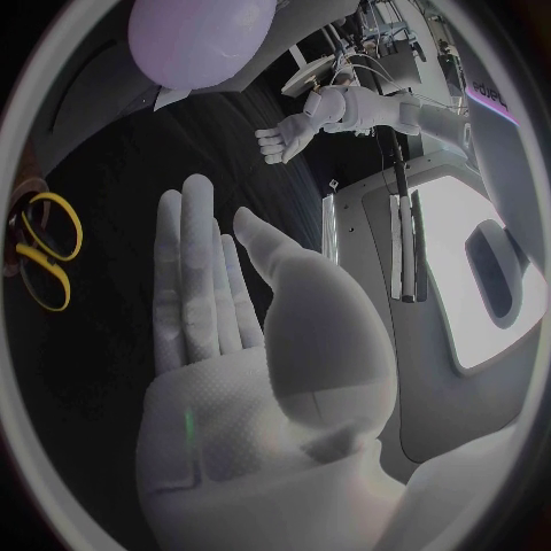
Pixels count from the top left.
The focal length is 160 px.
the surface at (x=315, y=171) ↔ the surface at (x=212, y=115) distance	2457 millimeters.
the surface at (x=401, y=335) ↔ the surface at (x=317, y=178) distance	2696 millimeters.
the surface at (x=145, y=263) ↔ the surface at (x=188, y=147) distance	546 millimeters.
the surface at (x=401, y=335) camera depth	1037 millimeters.
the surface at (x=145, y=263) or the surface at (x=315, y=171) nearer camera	The surface at (x=145, y=263).
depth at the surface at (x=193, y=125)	671 millimeters.
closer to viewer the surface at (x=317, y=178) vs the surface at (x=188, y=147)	The surface at (x=188, y=147).
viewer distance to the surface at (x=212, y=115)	811 millimeters.
